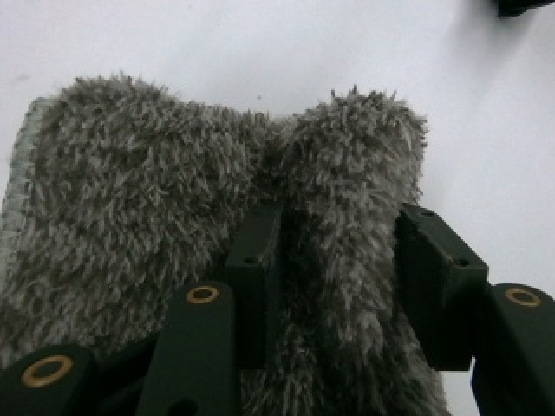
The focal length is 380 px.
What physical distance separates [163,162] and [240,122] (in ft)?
0.07

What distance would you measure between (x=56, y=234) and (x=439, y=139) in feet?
0.40

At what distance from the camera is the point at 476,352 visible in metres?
0.07

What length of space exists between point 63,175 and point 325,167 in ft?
0.19

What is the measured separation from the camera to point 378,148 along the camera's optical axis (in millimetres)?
80

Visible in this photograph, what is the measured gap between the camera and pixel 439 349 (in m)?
0.07

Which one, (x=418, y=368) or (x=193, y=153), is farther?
(x=193, y=153)

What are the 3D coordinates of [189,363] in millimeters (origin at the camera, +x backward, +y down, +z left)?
(-52, 21, 12)

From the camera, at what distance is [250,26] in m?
0.14

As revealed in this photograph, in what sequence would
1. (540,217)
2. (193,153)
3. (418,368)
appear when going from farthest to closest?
1. (540,217)
2. (193,153)
3. (418,368)

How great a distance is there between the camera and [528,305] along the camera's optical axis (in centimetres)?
6.0

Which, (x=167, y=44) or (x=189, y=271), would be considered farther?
(x=167, y=44)

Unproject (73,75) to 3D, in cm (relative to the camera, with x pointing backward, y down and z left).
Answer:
(-13.9, -4.7, 7.2)

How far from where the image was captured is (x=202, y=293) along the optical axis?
6.8cm

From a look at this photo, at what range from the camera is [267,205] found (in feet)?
0.31

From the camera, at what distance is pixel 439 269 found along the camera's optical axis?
6.7cm

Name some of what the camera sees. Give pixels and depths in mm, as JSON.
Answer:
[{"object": "fuzzy cloth", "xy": [198, 215], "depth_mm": 92}]

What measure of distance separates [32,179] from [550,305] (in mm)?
101
